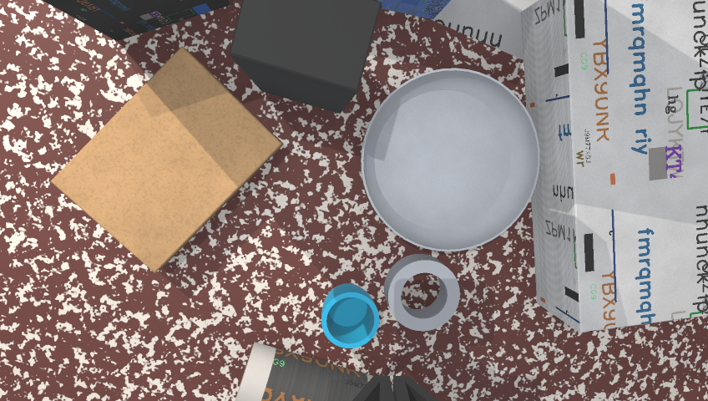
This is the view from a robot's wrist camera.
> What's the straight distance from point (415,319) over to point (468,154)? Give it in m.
0.119 meters.
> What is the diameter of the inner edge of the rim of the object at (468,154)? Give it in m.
0.115 meters.
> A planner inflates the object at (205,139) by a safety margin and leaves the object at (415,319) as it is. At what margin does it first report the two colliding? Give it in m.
0.114 meters.
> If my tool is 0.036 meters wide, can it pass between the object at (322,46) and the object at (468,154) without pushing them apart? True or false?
False.
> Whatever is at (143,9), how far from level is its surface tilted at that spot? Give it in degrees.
90°.
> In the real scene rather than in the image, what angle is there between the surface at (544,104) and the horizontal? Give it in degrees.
90°.
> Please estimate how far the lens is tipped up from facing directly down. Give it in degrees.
8°.
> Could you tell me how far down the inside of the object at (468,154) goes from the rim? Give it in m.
0.020 meters.
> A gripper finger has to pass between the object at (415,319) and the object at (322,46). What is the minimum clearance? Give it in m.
0.110 meters.
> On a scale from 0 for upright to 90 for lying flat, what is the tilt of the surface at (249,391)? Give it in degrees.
87°.
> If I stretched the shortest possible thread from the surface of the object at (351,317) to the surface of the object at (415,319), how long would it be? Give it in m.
0.009 meters.
